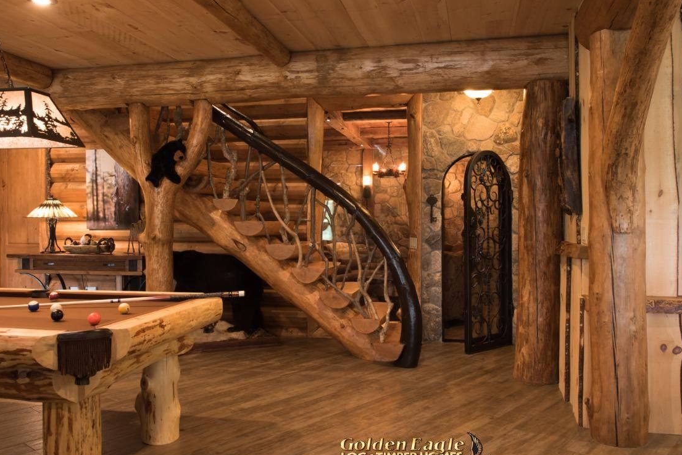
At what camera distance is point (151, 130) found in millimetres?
7251

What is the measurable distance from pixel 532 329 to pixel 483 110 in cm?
277

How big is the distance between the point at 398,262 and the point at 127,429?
2.68 meters

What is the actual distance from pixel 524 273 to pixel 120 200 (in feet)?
16.9

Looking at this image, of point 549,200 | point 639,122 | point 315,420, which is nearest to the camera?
point 639,122

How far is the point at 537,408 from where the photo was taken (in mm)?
4081

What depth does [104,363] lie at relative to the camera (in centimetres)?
234

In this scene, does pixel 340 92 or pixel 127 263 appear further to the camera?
pixel 127 263

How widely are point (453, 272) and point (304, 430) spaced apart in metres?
4.61

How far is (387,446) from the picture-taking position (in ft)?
10.9

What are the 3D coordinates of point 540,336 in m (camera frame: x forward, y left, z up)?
(4.71, -1.64, -0.89)

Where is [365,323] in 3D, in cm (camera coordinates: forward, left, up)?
(534, -22, -89)

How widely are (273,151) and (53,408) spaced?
3443 mm

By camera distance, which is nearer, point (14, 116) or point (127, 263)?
point (14, 116)

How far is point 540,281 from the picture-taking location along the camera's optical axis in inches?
185

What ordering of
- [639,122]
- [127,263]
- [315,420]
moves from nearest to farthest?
[639,122] < [315,420] < [127,263]

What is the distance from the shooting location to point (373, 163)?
1256 centimetres

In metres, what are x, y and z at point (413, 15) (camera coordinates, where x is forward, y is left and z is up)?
(4.20, -0.53, 1.55)

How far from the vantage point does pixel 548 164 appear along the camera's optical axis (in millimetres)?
4620

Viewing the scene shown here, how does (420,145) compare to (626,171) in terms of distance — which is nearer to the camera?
(626,171)

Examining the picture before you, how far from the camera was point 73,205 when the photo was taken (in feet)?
25.5

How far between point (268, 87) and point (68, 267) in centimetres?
332

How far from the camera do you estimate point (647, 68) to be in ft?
9.17
